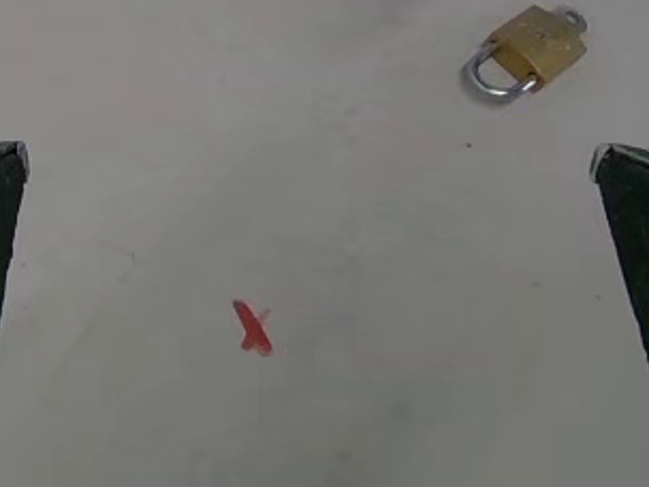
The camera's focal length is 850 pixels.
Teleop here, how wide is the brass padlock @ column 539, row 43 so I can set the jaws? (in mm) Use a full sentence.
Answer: Width-wise, the brass padlock @ column 539, row 43 comes in at 22 mm.
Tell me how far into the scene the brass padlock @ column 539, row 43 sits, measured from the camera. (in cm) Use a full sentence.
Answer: Looking through the camera, the brass padlock @ column 539, row 43 is about 25.9 cm away.
